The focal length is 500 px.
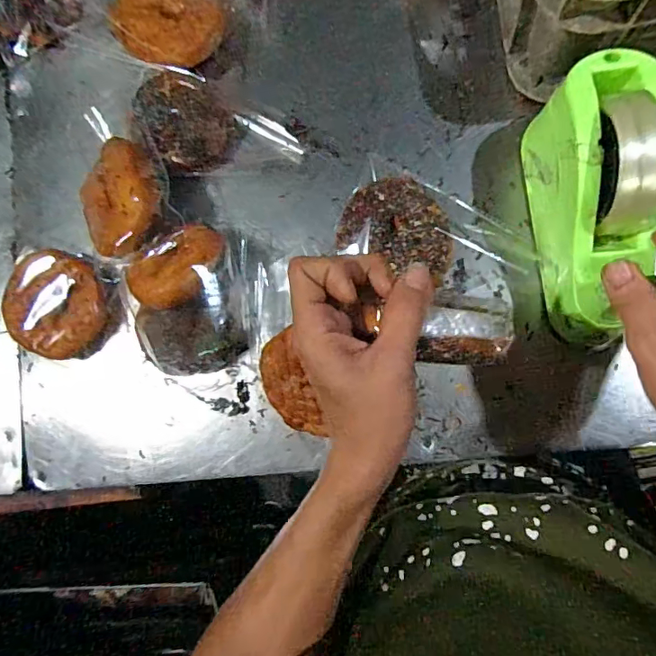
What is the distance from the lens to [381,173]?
48.6 cm

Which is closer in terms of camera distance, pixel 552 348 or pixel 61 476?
pixel 552 348

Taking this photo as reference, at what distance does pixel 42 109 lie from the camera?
0.554 m

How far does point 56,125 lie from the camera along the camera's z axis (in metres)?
0.553

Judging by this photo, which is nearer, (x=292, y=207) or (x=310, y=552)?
(x=310, y=552)

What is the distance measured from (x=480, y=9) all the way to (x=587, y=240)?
26.5 cm

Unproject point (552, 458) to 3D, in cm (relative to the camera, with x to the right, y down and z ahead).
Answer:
(20.0, 11.6, 44.2)

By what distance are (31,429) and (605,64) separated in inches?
23.47

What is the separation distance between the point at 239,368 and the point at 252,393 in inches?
1.08

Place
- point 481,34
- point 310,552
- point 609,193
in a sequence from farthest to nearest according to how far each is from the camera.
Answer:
point 481,34 → point 609,193 → point 310,552

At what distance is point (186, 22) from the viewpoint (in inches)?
19.48

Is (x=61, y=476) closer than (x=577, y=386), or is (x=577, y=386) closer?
(x=577, y=386)

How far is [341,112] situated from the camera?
49.9 centimetres

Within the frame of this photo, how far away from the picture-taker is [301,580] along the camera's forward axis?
284mm

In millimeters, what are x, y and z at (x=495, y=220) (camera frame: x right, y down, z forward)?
(152, -97, 462)

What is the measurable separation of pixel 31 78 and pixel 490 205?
494 mm

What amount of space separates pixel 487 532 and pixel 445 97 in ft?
1.280

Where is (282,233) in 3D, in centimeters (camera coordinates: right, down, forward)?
(-4.5, -9.1, 49.5)

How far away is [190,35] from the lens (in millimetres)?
496

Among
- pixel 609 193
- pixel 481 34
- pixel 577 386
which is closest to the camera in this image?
pixel 609 193

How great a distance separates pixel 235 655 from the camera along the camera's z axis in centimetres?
28.8

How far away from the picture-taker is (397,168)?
0.485 m

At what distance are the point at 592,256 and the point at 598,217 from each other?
29mm
